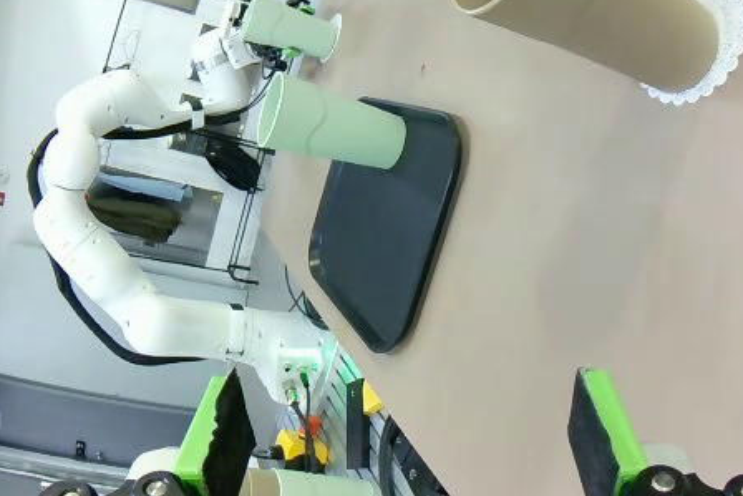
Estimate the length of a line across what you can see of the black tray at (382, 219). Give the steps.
Actual size ~ 26.3 cm
Edges: (350, 322), (414, 106)
Apparent size = sqrt((414 - 350)**2 + (322 - 106)**2) = 225 px
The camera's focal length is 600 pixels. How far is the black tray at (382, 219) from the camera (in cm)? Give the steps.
Distance = focal length * actual size / apparent size = 600 * 26.3 / 225 = 70.1 cm
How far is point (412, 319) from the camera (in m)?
0.601
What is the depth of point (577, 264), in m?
0.413
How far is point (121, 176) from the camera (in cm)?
401.8
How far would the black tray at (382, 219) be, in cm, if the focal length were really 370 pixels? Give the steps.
Distance = focal length * actual size / apparent size = 370 * 26.3 / 225 = 43.2 cm
